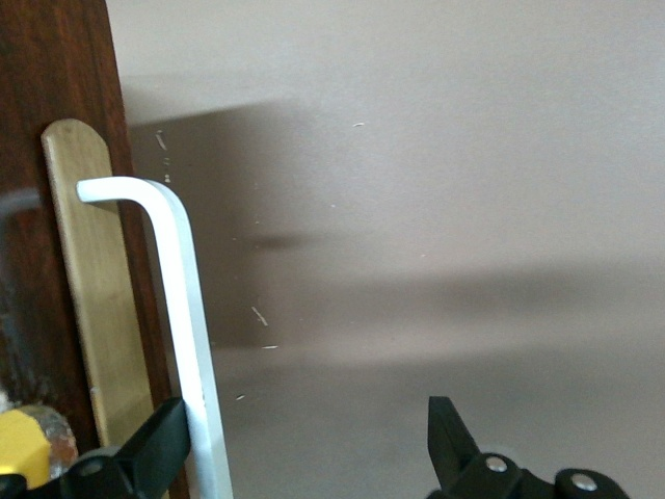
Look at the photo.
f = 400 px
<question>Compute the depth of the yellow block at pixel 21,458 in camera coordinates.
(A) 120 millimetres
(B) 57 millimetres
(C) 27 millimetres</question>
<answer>(A) 120 millimetres</answer>
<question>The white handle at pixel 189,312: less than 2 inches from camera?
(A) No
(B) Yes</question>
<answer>(A) No</answer>
